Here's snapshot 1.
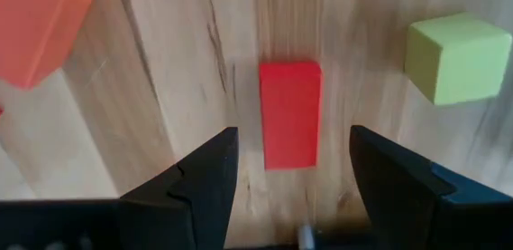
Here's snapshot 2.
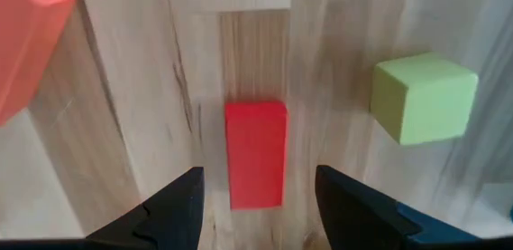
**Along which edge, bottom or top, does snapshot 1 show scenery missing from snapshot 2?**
Bottom.

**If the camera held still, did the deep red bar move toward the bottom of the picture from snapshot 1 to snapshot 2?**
Yes.

